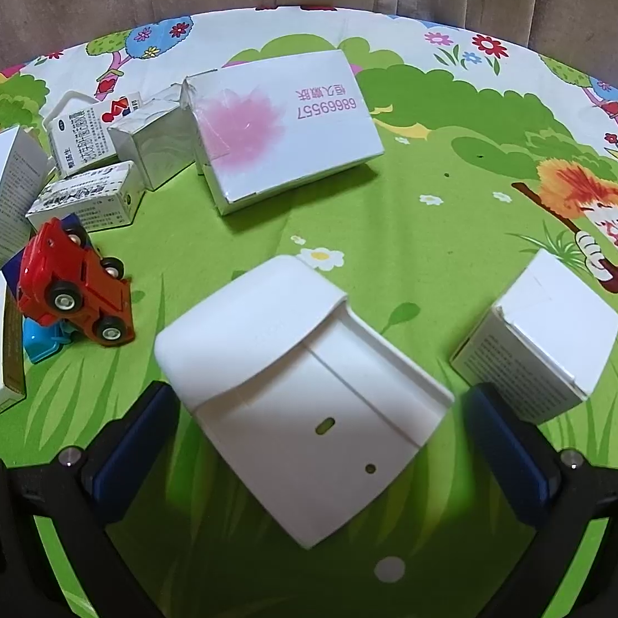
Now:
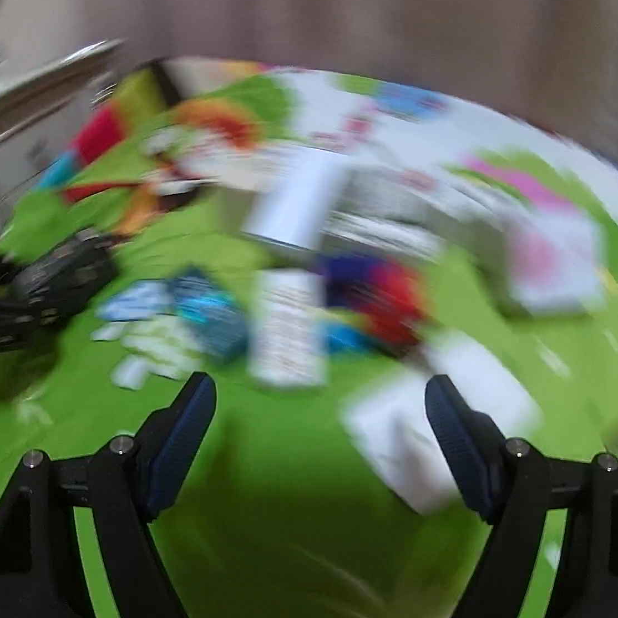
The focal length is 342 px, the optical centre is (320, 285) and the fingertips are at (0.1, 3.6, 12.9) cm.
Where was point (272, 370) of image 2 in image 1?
out of view
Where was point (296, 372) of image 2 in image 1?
out of view
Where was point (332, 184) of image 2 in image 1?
[15, 162]
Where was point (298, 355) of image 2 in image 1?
out of view
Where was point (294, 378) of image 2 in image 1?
out of view
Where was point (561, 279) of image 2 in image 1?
[281, 139]
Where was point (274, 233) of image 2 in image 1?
out of view
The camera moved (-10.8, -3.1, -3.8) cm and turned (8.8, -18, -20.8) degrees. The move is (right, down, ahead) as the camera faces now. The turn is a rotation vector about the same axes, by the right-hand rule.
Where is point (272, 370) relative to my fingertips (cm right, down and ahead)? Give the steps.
Match in image 1: out of view, so can't triangulate
Depth by eye ≈ 16.8 cm
Right of the camera = (x - centre x) · depth / focal length = (272 - 320) · 16.8 / 342 = -2.4 cm
Down from the camera = (y - centre y) · depth / focal length = (370 - 285) · 16.8 / 342 = 4.2 cm
Offset = (right, down, depth) - fingertips = (-2.4, 4.2, 16.8) - (0.1, 3.6, 12.9) = (-2.5, 0.6, 3.9) cm
If I closed now, would that point be between the fingertips? no
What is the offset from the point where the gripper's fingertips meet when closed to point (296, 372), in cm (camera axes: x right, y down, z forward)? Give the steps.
Match in image 1: out of view, so can't triangulate
Depth by eye ≈ 16.6 cm
Right of the camera = (x - centre x) · depth / focal length = (296 - 320) · 16.6 / 342 = -1.2 cm
Down from the camera = (y - centre y) · depth / focal length = (372 - 285) · 16.6 / 342 = 4.2 cm
Offset = (right, down, depth) - fingertips = (-1.2, 4.2, 16.6) - (0.1, 3.6, 12.9) = (-1.3, 0.6, 3.7) cm
If I closed now, would that point be between the fingertips? no
